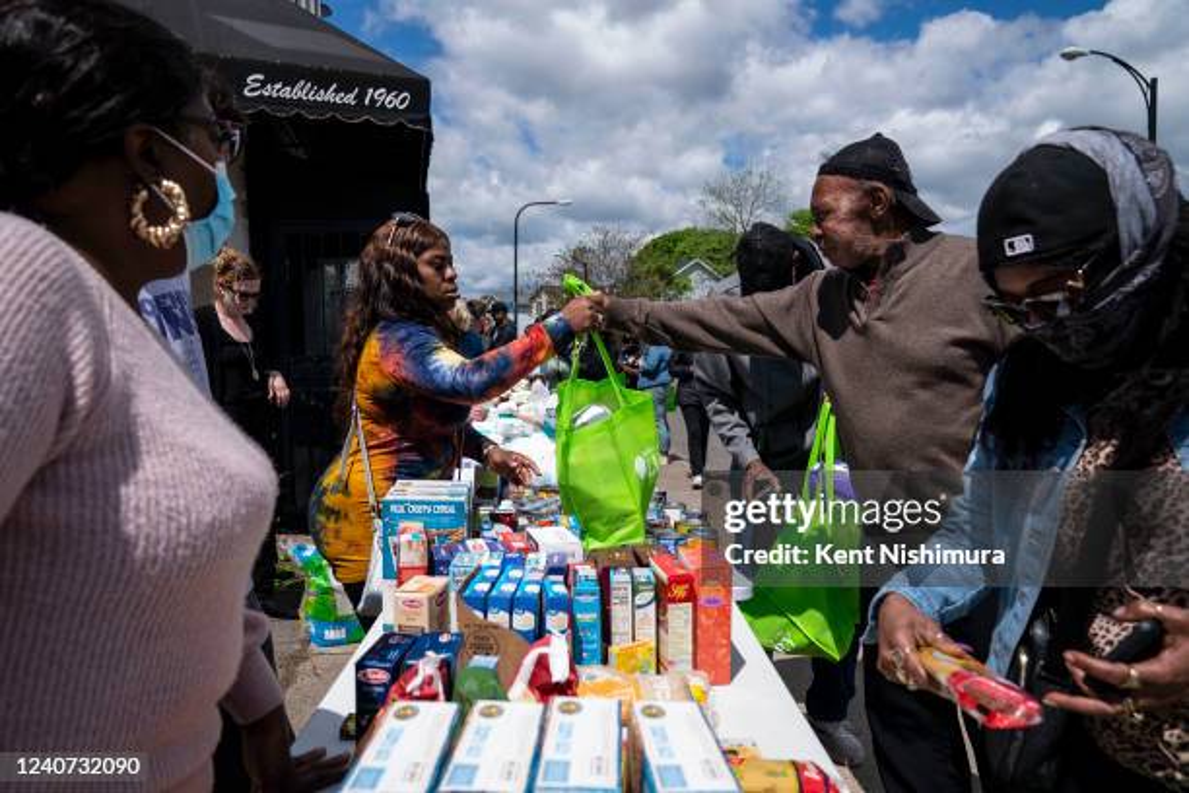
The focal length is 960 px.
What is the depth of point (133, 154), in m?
1.036
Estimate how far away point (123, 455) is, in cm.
90.9
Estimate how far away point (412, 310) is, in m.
2.237
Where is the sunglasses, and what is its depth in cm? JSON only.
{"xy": [1042, 304], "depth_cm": 129.8}
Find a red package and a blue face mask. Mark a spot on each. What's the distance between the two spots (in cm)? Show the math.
Red package: pixel (980, 690), depth ≈ 121.9 cm
Blue face mask: pixel (214, 220), depth ≈ 125.1 cm
Offset across the image ≈ 115.9 cm
Depth offset = 125.1 − 121.9 = 3.2 cm
Total distance = √(offset across the image² + depth offset²) = √(115.9² + 3.2²) = 115.9 cm
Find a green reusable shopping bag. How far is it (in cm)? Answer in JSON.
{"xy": [605, 451], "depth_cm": 217.0}
